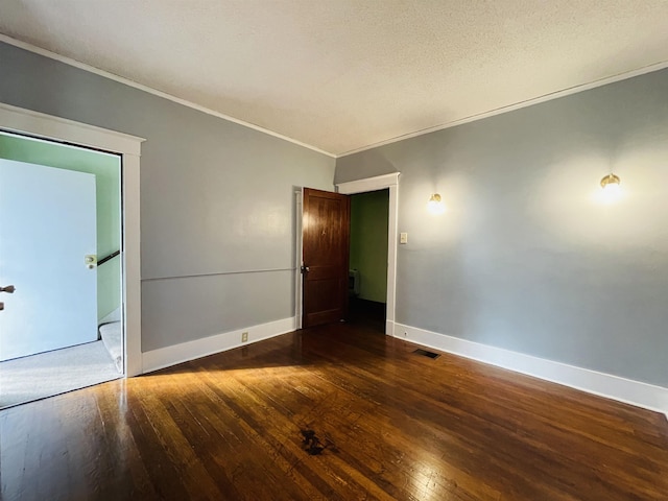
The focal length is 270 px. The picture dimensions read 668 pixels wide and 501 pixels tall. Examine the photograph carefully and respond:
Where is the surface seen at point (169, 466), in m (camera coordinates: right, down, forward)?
(-0.93, 1.22, 1.50)

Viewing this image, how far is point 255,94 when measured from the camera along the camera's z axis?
2592mm

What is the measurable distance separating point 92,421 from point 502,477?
2.66 meters

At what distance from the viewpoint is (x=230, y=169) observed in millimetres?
3102

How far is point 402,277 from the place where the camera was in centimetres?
361

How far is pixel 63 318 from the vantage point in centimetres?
301

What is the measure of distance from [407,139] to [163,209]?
3.01 meters

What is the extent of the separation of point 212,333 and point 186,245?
1.03m

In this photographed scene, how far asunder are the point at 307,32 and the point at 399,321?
128 inches

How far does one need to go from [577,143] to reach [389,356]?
2747 millimetres

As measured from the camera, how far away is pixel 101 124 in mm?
2289

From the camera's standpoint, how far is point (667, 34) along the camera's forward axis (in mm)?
1767

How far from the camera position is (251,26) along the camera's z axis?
69.2 inches

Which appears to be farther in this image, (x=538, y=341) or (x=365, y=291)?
(x=365, y=291)

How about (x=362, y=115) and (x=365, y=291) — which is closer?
(x=362, y=115)

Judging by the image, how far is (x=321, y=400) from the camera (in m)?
2.17

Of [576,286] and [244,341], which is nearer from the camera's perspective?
[576,286]

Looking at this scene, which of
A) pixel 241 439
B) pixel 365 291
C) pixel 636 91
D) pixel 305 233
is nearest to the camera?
pixel 241 439

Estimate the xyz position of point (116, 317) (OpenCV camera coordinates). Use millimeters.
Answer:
(-3000, 928, 3666)

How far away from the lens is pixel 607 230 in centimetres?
228

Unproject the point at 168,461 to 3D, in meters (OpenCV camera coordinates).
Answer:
(-0.95, 1.22, 1.53)

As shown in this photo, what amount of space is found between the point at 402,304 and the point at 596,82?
2.86m

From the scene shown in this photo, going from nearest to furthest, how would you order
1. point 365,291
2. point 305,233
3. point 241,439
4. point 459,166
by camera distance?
point 241,439
point 459,166
point 305,233
point 365,291
